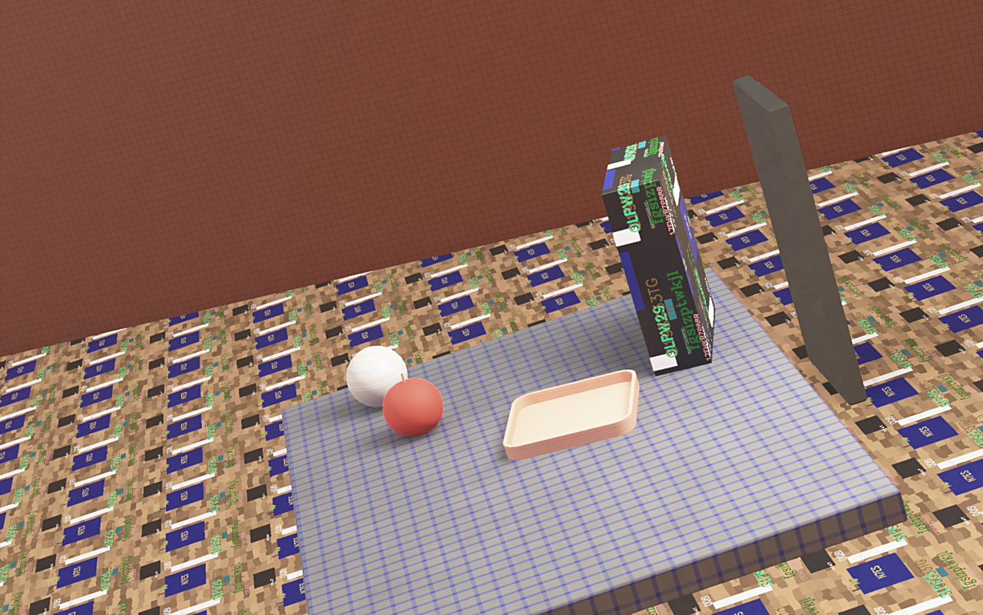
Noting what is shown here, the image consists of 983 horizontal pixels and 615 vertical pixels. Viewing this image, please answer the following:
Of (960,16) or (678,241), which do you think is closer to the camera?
(678,241)

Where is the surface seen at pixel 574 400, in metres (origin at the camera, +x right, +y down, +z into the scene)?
(0.084, 0.095, 2.376)

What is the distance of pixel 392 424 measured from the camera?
2407mm

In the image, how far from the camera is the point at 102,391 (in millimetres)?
5161

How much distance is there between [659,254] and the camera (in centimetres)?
233.4

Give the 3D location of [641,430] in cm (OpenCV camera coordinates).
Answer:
(14.6, 11.9, 225.6)

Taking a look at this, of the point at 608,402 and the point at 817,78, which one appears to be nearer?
the point at 608,402

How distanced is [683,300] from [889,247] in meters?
2.234

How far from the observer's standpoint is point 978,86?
499.8cm

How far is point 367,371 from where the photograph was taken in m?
2.505

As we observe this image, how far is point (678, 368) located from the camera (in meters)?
2.373

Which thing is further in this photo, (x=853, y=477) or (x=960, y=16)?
(x=960, y=16)

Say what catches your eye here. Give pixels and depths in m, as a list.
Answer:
- box (660, 256): 2.334 m

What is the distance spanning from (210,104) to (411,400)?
3053mm

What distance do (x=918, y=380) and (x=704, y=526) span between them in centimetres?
191.3

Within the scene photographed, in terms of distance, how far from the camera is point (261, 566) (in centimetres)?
394.0

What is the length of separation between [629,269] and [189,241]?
324.9cm

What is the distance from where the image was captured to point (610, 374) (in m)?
2.382
